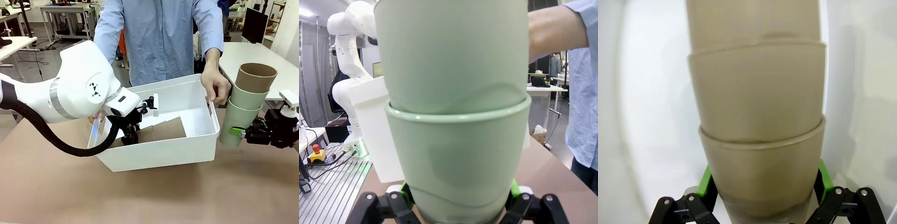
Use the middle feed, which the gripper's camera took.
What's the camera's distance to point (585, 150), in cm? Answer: 43.1 centimeters
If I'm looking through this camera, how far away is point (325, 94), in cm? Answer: 340.9 centimeters
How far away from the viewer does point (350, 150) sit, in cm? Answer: 74.0 centimeters
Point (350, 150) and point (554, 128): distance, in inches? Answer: 129.5 inches
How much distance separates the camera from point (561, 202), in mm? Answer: 292 millimeters
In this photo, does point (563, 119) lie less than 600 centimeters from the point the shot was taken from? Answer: yep
